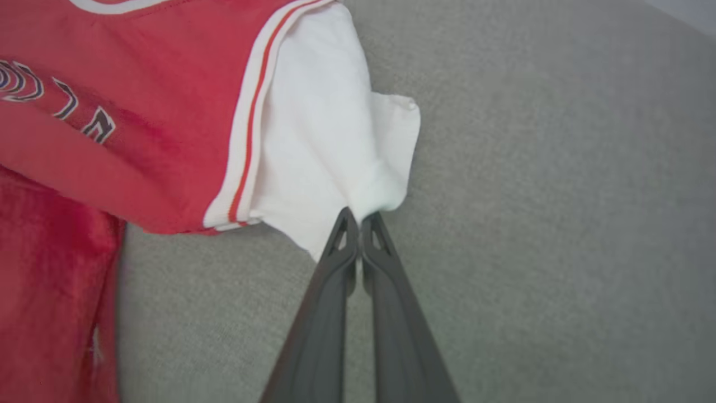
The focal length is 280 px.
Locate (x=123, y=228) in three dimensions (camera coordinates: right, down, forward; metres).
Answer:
(-0.136, 0.017, 0.155)

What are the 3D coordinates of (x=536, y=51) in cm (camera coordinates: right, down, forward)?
(13.6, -11.2, 20.2)

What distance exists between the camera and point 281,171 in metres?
0.149

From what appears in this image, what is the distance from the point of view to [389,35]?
19.1 cm

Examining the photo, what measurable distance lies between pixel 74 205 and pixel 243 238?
0.101 meters

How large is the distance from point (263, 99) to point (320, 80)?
3.5 centimetres

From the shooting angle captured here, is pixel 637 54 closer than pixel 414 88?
No

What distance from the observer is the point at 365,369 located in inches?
5.51

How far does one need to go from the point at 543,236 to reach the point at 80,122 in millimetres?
288

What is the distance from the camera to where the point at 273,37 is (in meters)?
0.165

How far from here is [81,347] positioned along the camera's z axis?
0.434ft

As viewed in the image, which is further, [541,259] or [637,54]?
[637,54]

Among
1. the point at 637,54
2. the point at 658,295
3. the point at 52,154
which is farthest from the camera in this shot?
the point at 637,54

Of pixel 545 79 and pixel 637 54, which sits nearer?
pixel 545 79

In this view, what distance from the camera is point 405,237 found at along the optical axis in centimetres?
15.8

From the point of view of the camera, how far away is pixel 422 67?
0.187 m

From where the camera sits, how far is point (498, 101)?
0.610 feet

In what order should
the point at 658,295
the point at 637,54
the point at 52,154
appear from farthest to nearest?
the point at 637,54 > the point at 658,295 > the point at 52,154

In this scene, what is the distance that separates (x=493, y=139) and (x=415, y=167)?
58 millimetres

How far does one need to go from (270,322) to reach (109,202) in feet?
0.356

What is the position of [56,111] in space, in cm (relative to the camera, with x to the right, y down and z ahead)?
(-18.2, -5.3, 15.4)

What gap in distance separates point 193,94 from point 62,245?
0.112 metres

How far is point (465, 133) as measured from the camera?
6.97 inches
